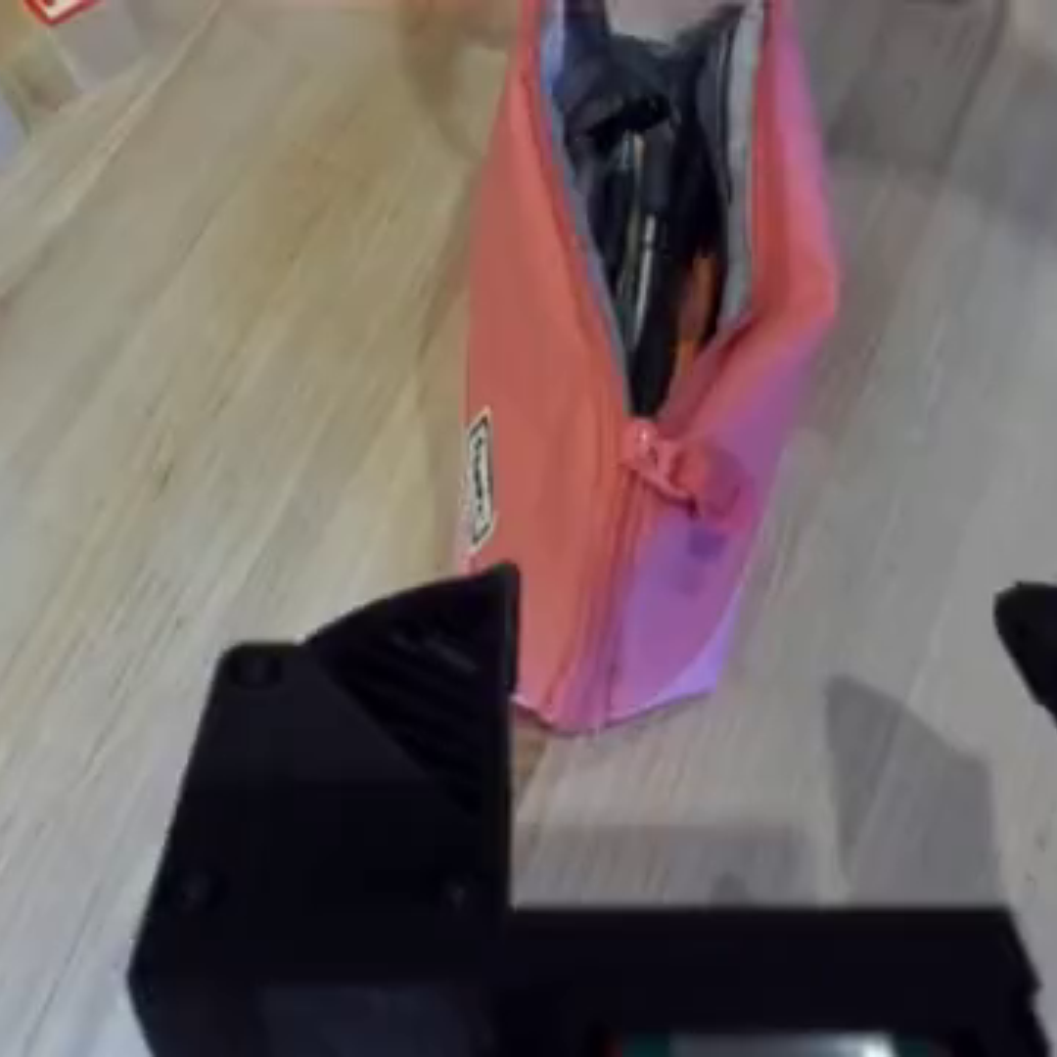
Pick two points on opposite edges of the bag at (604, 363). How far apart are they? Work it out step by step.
Physical size ≈ 9.1 cm
Edges: (470, 359), (805, 369)
Size in pixels = sqrt((805 - 470)^2 + (369 - 359)^2) = 335 px
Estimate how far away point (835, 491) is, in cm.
34.3
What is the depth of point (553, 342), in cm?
26.0
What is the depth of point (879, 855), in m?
0.304
